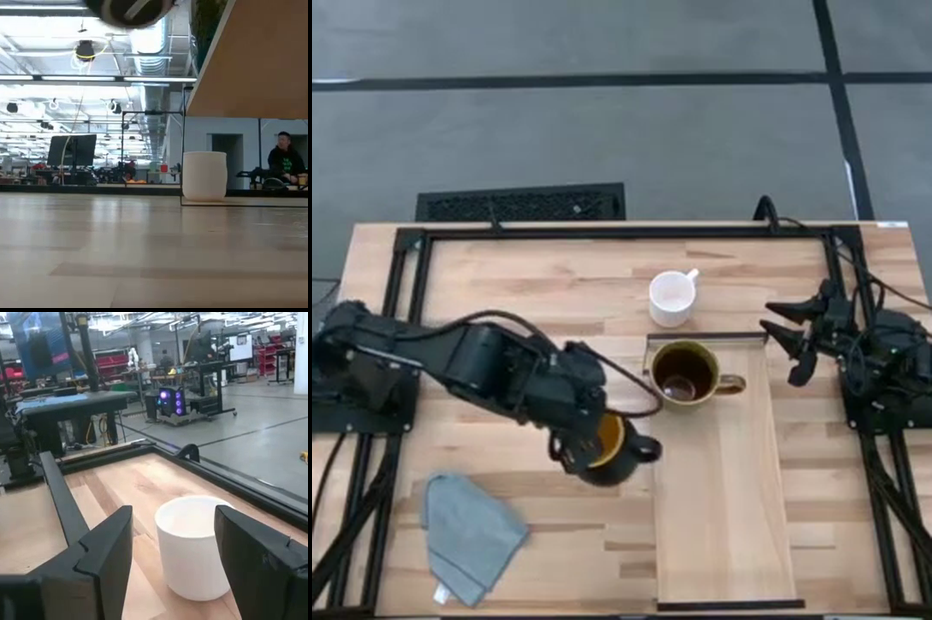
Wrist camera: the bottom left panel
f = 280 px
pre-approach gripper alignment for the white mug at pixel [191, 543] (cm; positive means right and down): 3, 11
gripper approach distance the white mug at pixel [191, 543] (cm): 13
